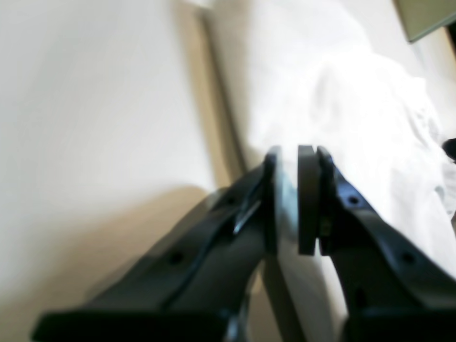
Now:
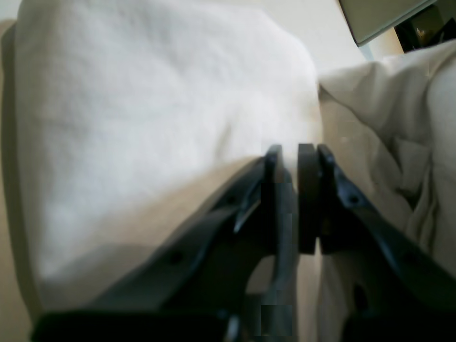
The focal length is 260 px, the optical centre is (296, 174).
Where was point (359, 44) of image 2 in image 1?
[411, 41]
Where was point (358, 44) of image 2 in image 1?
[410, 42]
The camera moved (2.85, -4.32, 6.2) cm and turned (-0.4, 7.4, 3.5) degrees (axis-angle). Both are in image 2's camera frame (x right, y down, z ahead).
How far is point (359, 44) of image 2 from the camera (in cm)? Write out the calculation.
Match in image 1: (411, 41)
Lens distortion: small
Corrected for the turn = (411, 41) rotated by (0.4, -7.4, -3.5) degrees = (365, 39)
Disparity in x = 365 - 359 = 6 px, too small to triangulate
Estimated depth ≈ 52.5 cm
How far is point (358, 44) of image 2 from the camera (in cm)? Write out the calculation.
Match in image 1: (410, 42)
Lens distortion: small
Corrected for the turn = (410, 42) rotated by (0.4, -7.4, -3.5) degrees = (364, 40)
Disparity in x = 364 - 358 = 6 px, too small to triangulate
Estimated depth ≈ 52.1 cm
